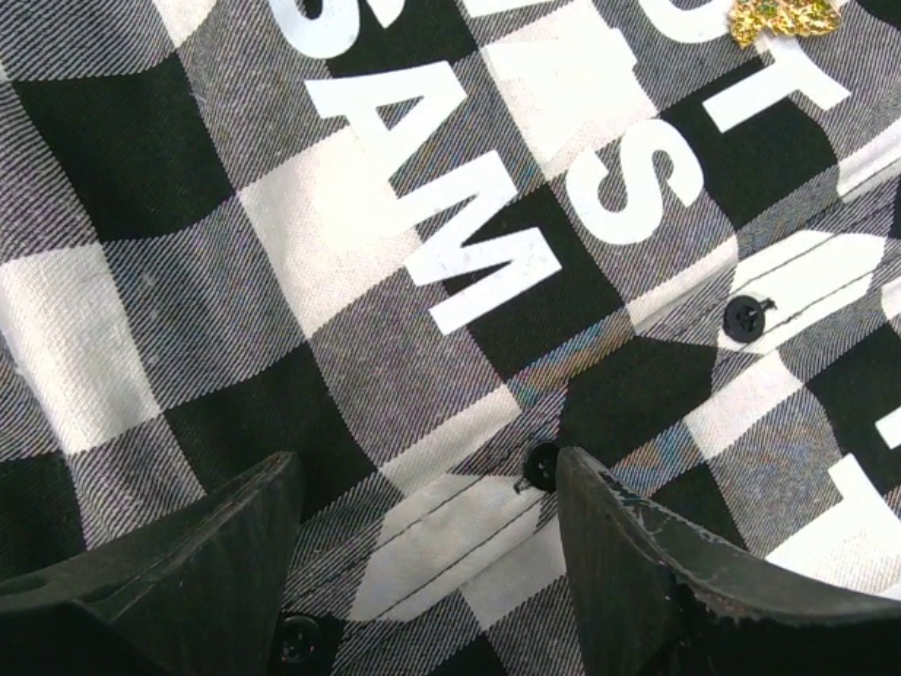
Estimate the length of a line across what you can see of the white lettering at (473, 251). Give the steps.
Real size ≈ 3.5 cm
Opposite edges: (434, 181), (503, 303)
Size in the image = √((503 - 434)² + (303 - 181)²) = 140 px
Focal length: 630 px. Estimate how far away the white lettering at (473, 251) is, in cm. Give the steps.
Depth = focal length × real size / size in the image = 630 × 3.5 / 140 = 15.8 cm
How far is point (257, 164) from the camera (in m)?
0.14
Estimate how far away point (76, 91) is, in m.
0.14
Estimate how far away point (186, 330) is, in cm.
14.7
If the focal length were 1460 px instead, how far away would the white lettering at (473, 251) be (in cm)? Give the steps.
Depth = focal length × real size / size in the image = 1460 × 3.5 / 140 = 36.5 cm
